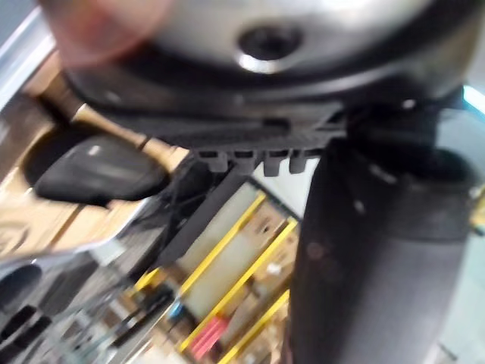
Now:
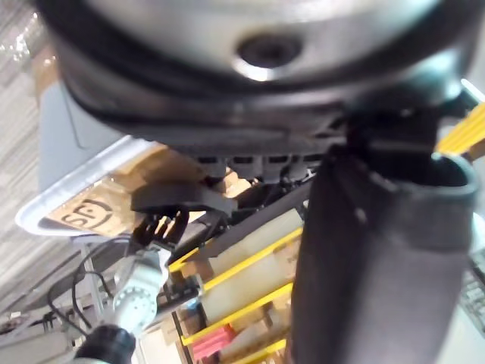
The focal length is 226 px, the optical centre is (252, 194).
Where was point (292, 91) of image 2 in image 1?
moved
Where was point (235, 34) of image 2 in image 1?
moved
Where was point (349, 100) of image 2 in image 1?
moved
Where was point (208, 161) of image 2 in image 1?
on the gripper
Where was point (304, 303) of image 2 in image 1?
on the gripper
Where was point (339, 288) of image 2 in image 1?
on the gripper
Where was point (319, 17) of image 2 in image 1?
moved
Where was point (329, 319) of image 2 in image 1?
on the gripper
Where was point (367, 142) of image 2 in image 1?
on the gripper
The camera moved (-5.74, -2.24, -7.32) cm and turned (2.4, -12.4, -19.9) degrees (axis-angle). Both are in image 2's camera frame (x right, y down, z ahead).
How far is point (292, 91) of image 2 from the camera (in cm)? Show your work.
Same point in image 1: it moved, so can't triangulate
Depth ~ 4.6 cm
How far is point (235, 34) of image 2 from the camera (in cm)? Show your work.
Same point in image 1: it moved, so can't triangulate
Depth ~ 4.0 cm
